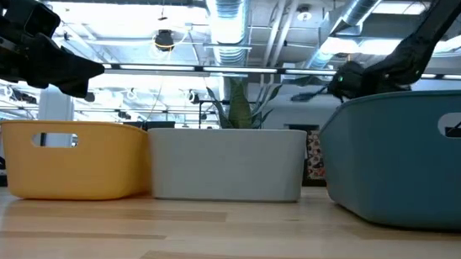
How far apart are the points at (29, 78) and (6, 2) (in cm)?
13.0
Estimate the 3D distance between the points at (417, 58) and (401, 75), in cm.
3.5
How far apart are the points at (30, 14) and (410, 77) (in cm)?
61.2
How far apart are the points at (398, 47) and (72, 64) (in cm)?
52.7
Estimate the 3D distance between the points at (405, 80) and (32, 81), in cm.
61.7
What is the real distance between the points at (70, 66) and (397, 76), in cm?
53.2
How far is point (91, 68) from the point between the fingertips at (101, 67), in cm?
1.3
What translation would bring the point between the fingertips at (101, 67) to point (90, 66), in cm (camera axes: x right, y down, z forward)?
-1.1, 0.1, -0.7
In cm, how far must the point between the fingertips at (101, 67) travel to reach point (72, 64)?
3.4
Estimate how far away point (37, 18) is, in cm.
37.5
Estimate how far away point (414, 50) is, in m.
0.476
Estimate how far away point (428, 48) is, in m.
0.468
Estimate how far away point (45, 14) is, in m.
0.383
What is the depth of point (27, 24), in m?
0.365
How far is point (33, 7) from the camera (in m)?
0.359
